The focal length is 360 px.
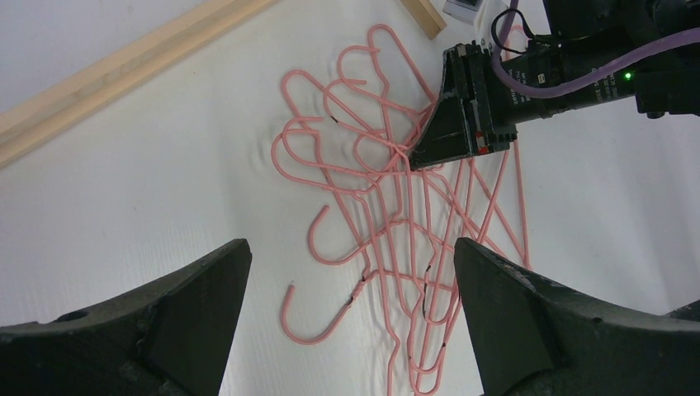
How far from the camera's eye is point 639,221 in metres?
0.499

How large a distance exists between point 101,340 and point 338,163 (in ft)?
1.062

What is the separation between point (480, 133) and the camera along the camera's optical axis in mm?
309

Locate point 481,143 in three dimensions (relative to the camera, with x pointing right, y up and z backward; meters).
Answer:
(0.110, 0.049, -0.311)

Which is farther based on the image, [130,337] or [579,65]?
[579,65]

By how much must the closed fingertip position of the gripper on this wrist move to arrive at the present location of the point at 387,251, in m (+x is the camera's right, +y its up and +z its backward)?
(0.036, -0.037, -0.233)

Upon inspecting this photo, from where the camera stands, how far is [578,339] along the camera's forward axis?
6.6 centimetres

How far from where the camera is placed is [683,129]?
1.805 feet

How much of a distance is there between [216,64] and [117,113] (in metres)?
0.101

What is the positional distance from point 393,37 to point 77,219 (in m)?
0.367

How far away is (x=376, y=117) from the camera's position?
0.398 meters

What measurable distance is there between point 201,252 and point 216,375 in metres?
0.239

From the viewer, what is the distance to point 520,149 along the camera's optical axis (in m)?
0.452

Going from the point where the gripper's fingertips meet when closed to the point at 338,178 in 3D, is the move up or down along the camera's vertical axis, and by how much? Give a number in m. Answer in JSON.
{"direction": "up", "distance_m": 0.041}

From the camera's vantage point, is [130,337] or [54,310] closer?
[130,337]

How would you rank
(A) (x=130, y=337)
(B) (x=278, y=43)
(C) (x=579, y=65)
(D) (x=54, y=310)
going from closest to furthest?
(A) (x=130, y=337) → (C) (x=579, y=65) → (D) (x=54, y=310) → (B) (x=278, y=43)

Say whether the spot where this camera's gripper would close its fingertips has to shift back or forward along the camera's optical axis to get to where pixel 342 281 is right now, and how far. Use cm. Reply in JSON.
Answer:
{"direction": "forward", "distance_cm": 21.6}

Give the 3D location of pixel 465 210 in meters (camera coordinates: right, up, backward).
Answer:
(0.129, -0.013, -0.416)

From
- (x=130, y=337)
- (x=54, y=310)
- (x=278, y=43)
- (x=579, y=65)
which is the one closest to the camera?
(x=130, y=337)

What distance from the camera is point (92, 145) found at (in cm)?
31.3

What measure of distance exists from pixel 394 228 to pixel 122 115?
0.935ft

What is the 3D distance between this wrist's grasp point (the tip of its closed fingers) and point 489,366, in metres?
0.067

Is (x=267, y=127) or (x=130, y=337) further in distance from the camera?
(x=267, y=127)

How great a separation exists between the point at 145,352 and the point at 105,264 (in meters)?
0.289

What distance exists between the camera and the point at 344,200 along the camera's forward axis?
37.5cm

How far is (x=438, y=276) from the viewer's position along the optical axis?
0.396 meters

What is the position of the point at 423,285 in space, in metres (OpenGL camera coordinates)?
(0.074, -0.093, -0.389)
